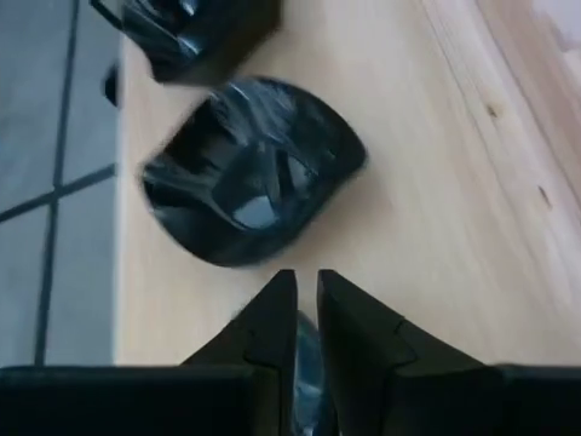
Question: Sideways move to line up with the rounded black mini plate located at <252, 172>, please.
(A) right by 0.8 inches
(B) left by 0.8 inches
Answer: (B) left by 0.8 inches

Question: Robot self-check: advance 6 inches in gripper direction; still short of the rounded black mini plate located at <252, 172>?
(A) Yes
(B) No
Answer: (B) No

